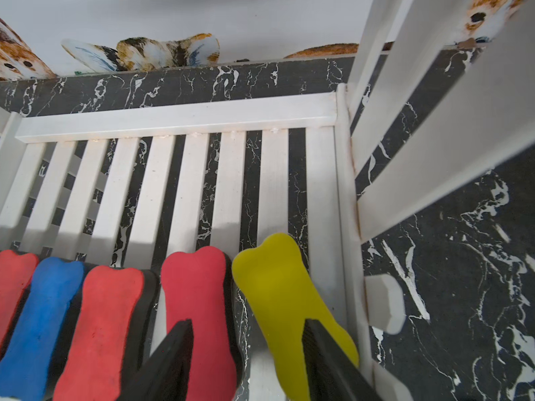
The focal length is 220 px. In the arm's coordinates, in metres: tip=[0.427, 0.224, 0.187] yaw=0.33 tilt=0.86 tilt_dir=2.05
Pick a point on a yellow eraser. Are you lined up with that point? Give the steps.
Yellow eraser: at (272, 279)
Spot straight below the gripper: (256, 326)
Gap right in the picture ≈ 0.009 m
Gap up in the picture ≈ 0.021 m
Picture right, in the arm's axes = (cos(yaw), sin(yaw)) = (cos(0.33), sin(0.33)) = (0.946, 0.324)
Picture up, in the arm's axes = (-sin(yaw), cos(yaw)) = (-0.324, 0.946)
Move = gap right * picture right + gap up * picture up = 0.009 * (0.946, 0.324) + 0.021 * (-0.324, 0.946) = (0.002, 0.023) m
Target = tip + move = (0.427, 0.224) + (0.002, 0.023) = (0.429, 0.247) m
Distance to move = sqrt(0.002^2 + 0.023^2) = 0.023 m
Lined up (within 0.02 m)? 0.023 >= 0.02, so no
